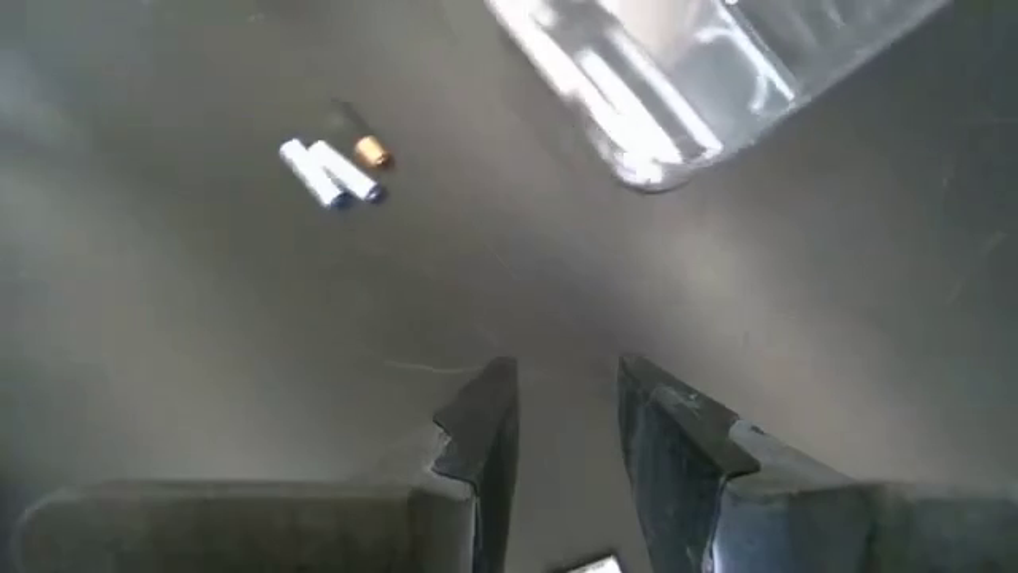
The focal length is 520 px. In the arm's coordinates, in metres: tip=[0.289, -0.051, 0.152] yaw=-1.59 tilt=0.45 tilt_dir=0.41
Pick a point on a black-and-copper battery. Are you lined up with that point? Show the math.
Black-and-copper battery: pixel (352, 136)
Spot straight below the gripper: (594, 345)
Gap right in the picture ≈ -0.131 m
Gap up in the picture ≈ 0.113 m
Picture right, in the arm's axes = (cos(yaw), sin(yaw)) = (cos(-1.59), sin(-1.59)) = (-0.019, -1.000)
Picture up, in the arm's axes = (-sin(yaw), cos(yaw)) = (1.000, -0.019)
Move = gap right * picture right + gap up * picture up = -0.131 * (-0.019, -1.000) + 0.113 * (1.000, -0.019) = (0.115, 0.129) m
Goal = tip + move = (0.289, -0.051) + (0.115, 0.129) = (0.404, 0.078) m
Length of the move = sqrt(0.115^2 + 0.129^2) = 0.173 m
Lined up (within 0.02 m)? 0.173 >= 0.02, so no
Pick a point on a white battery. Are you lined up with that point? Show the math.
White battery: pixel (352, 177)
Spot straight below the gripper: (594, 345)
Gap right in the picture ≈ -0.127 m
Gap up in the picture ≈ 0.088 m
Picture right, in the arm's axes = (cos(yaw), sin(yaw)) = (cos(-1.59), sin(-1.59)) = (-0.019, -1.000)
Picture up, in the arm's axes = (-sin(yaw), cos(yaw)) = (1.000, -0.019)
Move = gap right * picture right + gap up * picture up = -0.127 * (-0.019, -1.000) + 0.088 * (1.000, -0.019) = (0.090, 0.125) m
Goal = tip + move = (0.289, -0.051) + (0.090, 0.125) = (0.379, 0.074) m
Length of the move = sqrt(0.090^2 + 0.125^2) = 0.154 m
Lined up (within 0.02 m)? 0.154 >= 0.02, so no
